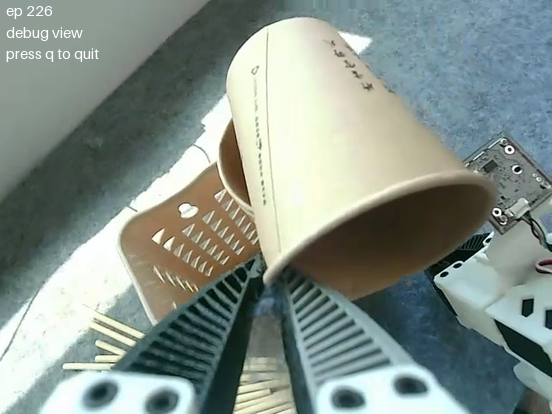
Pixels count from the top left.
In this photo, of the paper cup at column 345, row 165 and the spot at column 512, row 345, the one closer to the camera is the paper cup at column 345, row 165.
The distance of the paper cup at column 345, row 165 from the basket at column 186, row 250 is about 19.0 cm.
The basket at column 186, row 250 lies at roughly 27.2 cm from the camera.
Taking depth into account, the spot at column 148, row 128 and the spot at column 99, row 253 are 15.2 cm apart.
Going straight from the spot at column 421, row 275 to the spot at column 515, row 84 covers 22.3 cm.
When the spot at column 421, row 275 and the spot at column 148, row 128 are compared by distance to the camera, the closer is the spot at column 421, row 275.
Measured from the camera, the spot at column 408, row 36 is 43.9 cm away.
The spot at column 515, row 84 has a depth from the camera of 39.0 cm.
